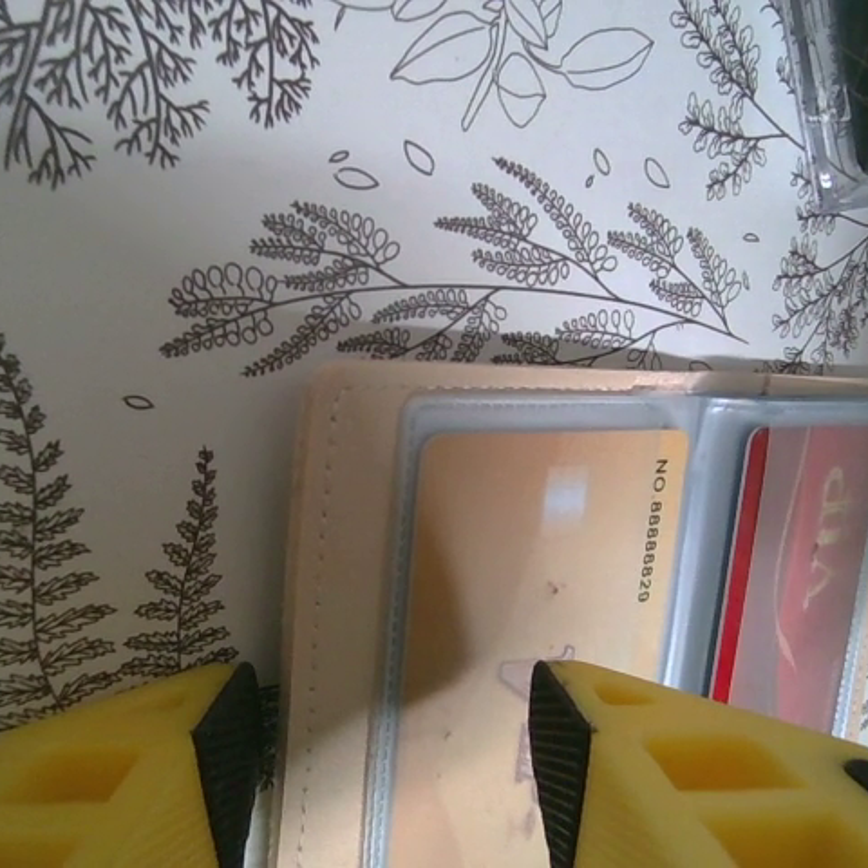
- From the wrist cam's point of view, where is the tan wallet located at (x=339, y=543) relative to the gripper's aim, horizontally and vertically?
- left 0.7 centimeters and up 2.1 centimeters
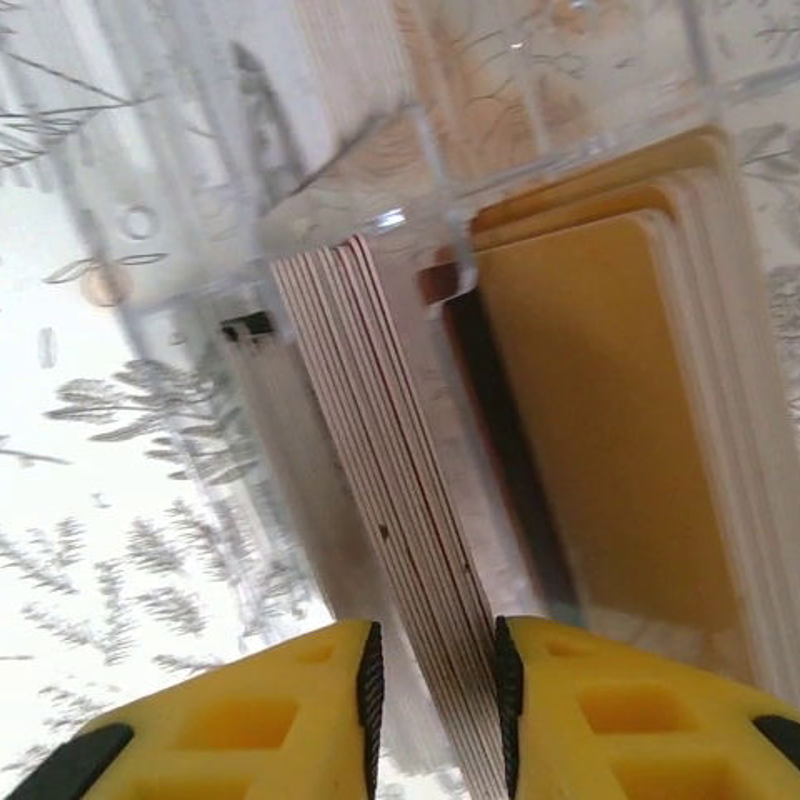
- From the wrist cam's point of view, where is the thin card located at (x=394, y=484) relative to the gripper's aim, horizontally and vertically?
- left 0.6 centimeters and up 2.4 centimeters
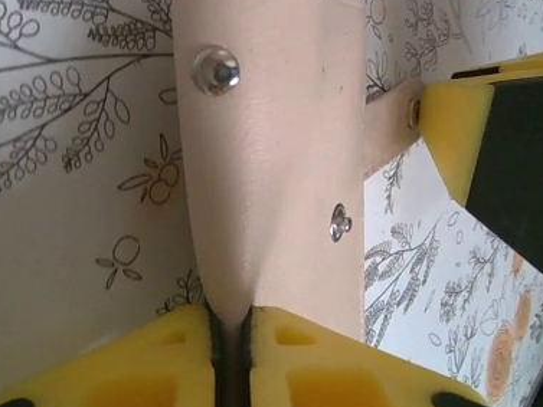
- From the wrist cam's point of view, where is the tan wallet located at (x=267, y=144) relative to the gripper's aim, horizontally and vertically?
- right 0.6 centimeters and up 2.7 centimeters
